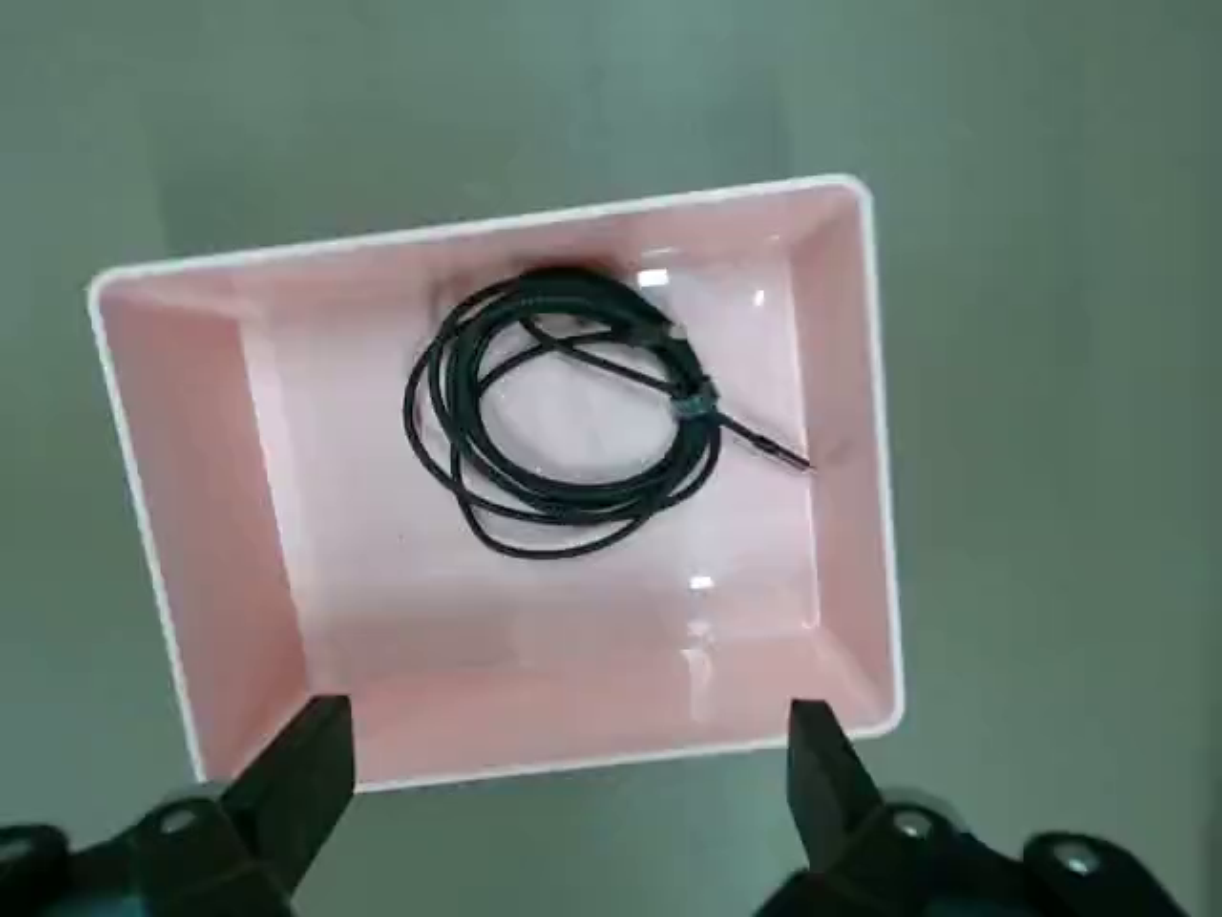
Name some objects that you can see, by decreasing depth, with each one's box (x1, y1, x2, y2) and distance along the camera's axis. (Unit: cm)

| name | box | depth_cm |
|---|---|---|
| pink plastic tray | [90, 176, 903, 789] | 41.9 |
| coiled black cable | [403, 267, 810, 560] | 38.4 |

